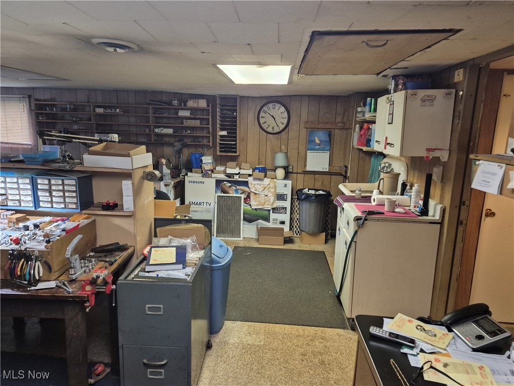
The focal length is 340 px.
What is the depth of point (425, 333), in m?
1.30
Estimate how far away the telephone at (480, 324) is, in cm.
131.5
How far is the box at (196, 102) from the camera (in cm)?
476.5
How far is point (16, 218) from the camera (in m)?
1.88
